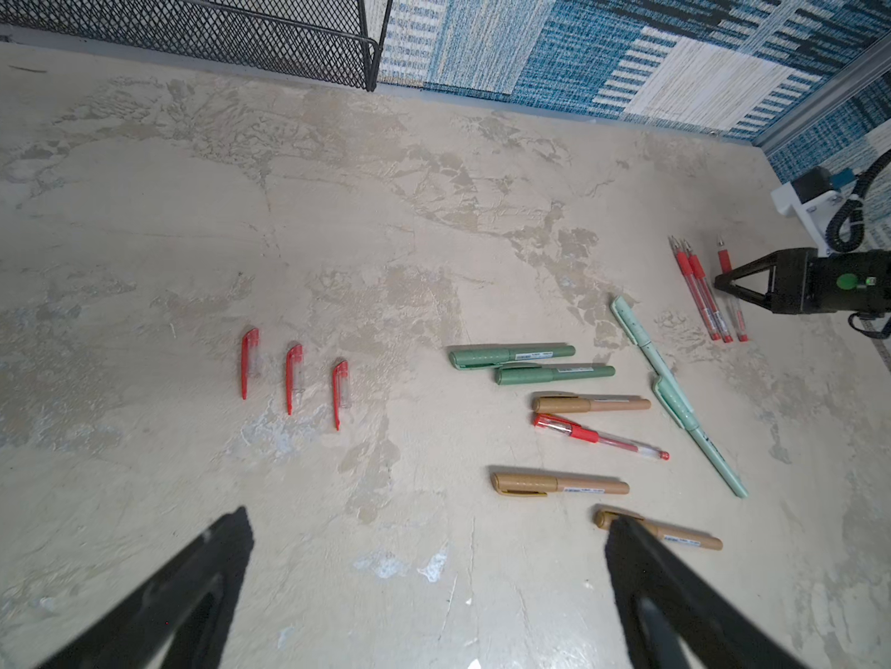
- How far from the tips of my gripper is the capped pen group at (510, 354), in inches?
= 10.7
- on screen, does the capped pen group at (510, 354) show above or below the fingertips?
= above
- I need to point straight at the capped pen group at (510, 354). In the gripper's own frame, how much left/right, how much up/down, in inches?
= 3.2 to the right, then 3.8 down
